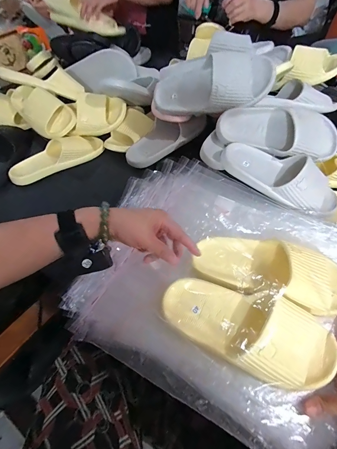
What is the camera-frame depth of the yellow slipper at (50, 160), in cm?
67.8
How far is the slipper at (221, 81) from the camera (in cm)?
59.3
